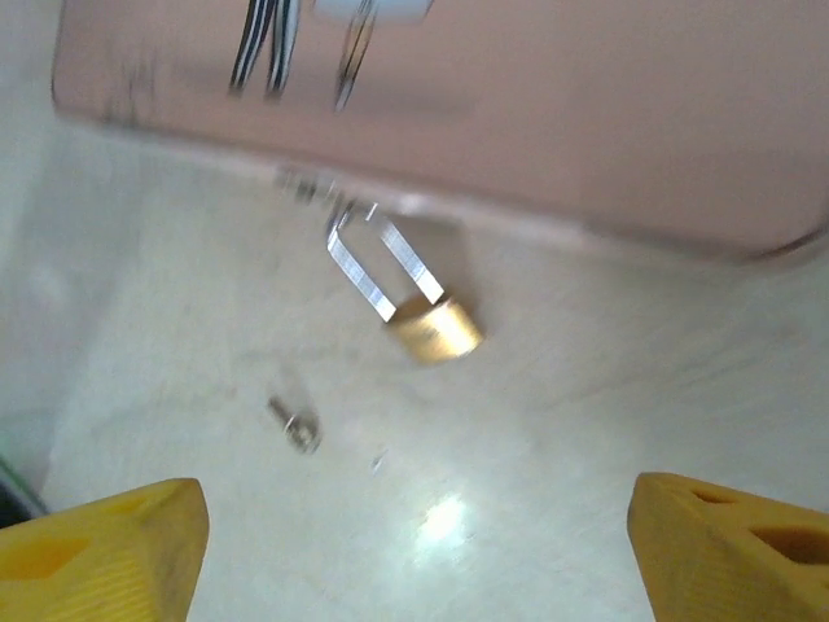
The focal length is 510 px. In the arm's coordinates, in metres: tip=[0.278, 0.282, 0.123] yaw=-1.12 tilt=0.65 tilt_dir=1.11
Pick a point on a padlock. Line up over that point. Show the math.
Padlock: pixel (434, 324)
Where the gripper would land: (539, 416)
Error right in the image ≈ -0.034 m
Error up in the image ≈ 0.035 m
Image right, in the arm's axes = (cos(yaw), sin(yaw)) = (cos(-1.12), sin(-1.12)) = (0.436, -0.900)
Image up, in the arm's axes = (-sin(yaw), cos(yaw)) = (0.900, 0.436)
Move = error right * image right + error up * image up = -0.034 * (0.436, -0.900) + 0.035 * (0.900, 0.436) = (0.017, 0.046) m
Target = tip + move = (0.278, 0.282) + (0.017, 0.046) = (0.295, 0.328) m
Length of the move = sqrt(0.017^2 + 0.046^2) = 0.049 m
Lined up already (within 0.02 m)? 0.049 >= 0.02, so no
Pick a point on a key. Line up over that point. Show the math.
Key: pixel (298, 428)
Where the gripper would land: (539, 416)
Error right in the image ≈ -0.115 m
Error up in the image ≈ -0.012 m
Image right, in the arm's axes = (cos(yaw), sin(yaw)) = (cos(-1.12), sin(-1.12)) = (0.436, -0.900)
Image up, in the arm's axes = (-sin(yaw), cos(yaw)) = (0.900, 0.436)
Move = error right * image right + error up * image up = -0.115 * (0.436, -0.900) + (-0.012) * (0.900, 0.436) = (-0.061, 0.098) m
Target = tip + move = (0.278, 0.282) + (-0.061, 0.098) = (0.217, 0.380) m
Length of the move = sqrt((-0.061)^2 + 0.098^2) = 0.115 m
Lined up already (within 0.02 m)? 0.115 >= 0.02, so no
